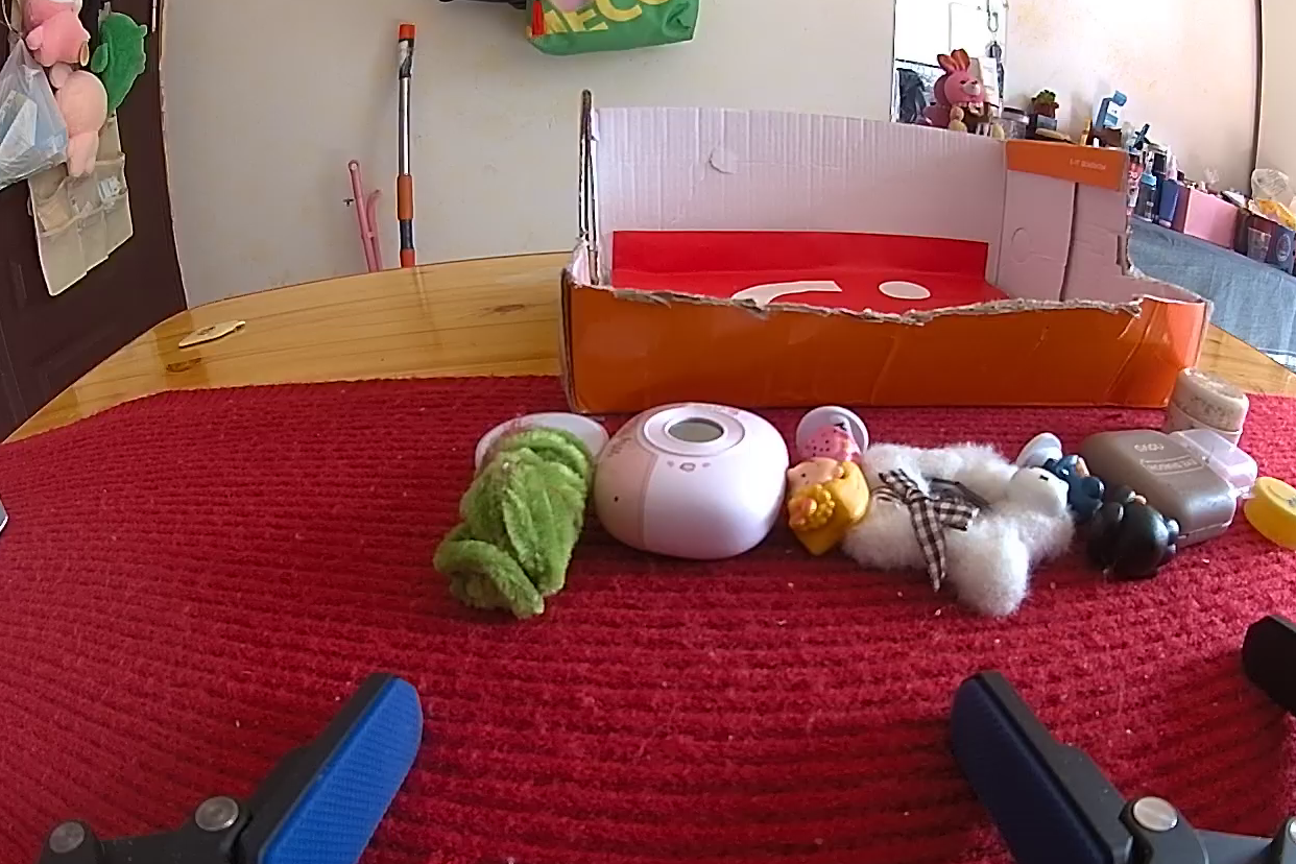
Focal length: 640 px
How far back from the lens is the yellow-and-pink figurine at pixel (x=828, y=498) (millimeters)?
Around 142 millimeters
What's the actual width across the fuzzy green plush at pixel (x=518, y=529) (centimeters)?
Around 2.6 centimeters
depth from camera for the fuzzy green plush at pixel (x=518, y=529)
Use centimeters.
Around 12.4 centimeters
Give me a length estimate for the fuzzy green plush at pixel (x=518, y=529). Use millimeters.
Around 44 millimeters
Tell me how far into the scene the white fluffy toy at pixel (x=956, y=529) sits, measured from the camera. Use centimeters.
Around 13.5 centimeters
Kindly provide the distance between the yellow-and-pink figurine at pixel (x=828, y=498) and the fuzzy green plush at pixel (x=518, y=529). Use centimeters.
Around 6.8 centimeters
